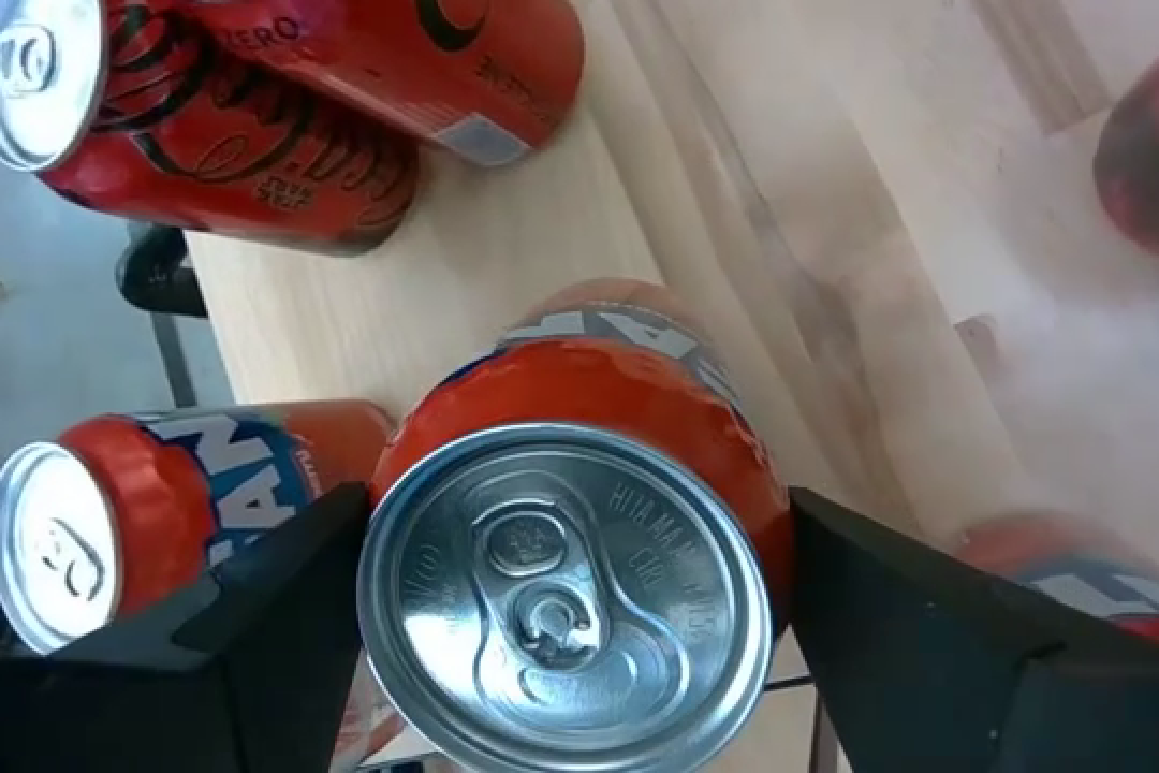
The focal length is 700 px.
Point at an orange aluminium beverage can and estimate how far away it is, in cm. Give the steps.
Pixel: (576, 567)
Edge pixels: (372, 526), (790, 526)
Size in the image = 790 − 372 = 418 px
Real size ≈ 5.5 cm
Distance from the camera = focal length × real size / size in the image = 700 × 5.5 / 418 = 9.2 cm
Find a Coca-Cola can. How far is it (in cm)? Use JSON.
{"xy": [159, 129], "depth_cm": 16.8}
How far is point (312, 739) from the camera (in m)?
0.081
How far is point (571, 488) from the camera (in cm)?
8.6
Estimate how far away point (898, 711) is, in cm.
7.6
